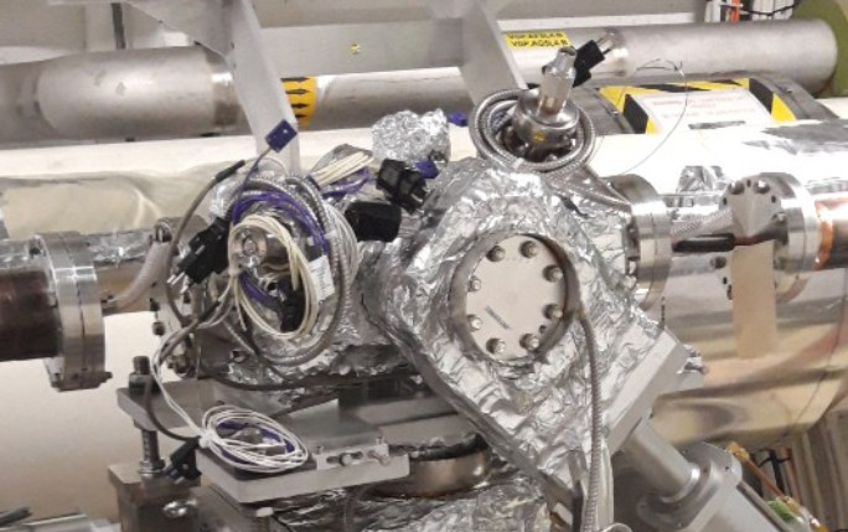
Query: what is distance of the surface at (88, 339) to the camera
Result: approximately 185 centimeters
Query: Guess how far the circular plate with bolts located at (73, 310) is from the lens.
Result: approximately 184 centimeters
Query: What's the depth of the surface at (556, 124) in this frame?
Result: approximately 192 centimeters
